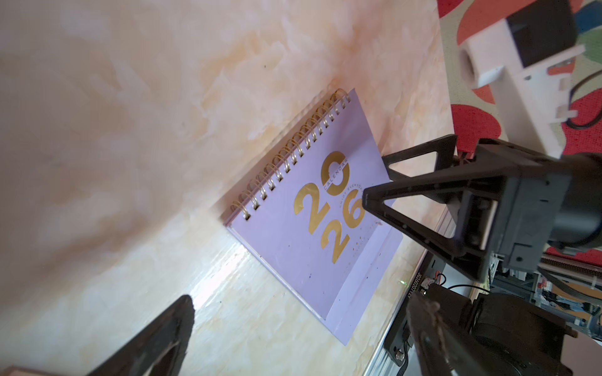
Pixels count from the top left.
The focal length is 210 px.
Q: In the direction the fingers point, how far is the pale pink calendar ahead of the jaws? A rough figure will do.
A: About 0.08 meters.
Q: Hey, is the hand aimed at the pale pink calendar to within about 0.03 meters?
A: Yes.
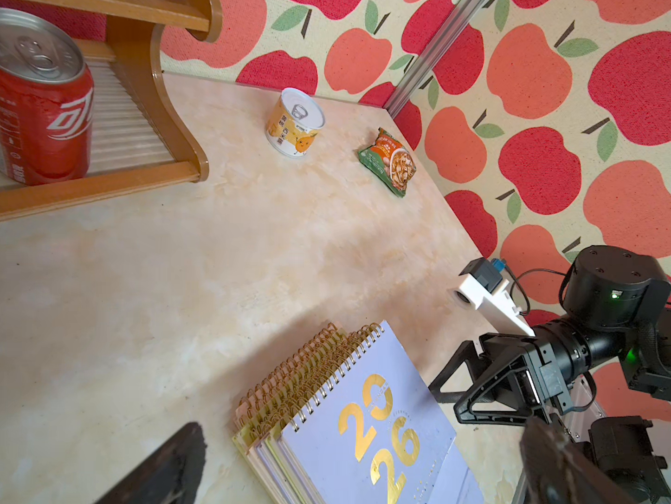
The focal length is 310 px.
Q: In the direction the fingers point, how far is the red can at <27, 75> ahead of the jaws? A rough figure will do.
A: About 0.16 meters.
